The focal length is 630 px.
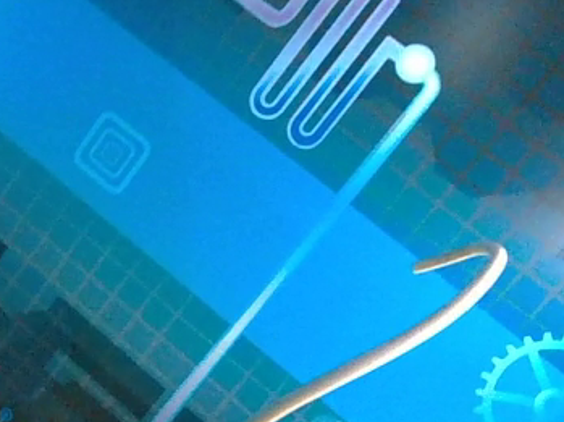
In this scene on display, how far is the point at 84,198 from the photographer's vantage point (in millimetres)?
734

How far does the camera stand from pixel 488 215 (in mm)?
688

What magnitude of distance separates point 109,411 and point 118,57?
0.421 meters

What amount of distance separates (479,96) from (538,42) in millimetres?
76

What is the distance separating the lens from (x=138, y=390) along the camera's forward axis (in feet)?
2.378

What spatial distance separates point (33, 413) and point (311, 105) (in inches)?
19.64

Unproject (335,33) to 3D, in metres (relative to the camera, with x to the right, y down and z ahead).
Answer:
(0.055, -0.190, 0.704)

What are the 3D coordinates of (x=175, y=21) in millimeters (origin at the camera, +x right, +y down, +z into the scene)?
(-122, -214, 722)

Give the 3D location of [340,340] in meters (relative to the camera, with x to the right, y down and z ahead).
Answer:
(0.063, 0.144, 0.703)

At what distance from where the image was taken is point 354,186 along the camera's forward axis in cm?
70.2

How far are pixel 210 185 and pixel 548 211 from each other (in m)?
0.357

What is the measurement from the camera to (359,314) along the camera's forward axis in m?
0.702

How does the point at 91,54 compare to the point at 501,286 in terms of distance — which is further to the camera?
the point at 91,54

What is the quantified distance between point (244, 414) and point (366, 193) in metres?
0.286

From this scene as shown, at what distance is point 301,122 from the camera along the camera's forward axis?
708 millimetres

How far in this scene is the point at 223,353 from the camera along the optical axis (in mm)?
716

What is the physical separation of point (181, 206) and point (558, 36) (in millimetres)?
428

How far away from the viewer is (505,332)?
687 mm

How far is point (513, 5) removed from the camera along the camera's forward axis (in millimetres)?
686
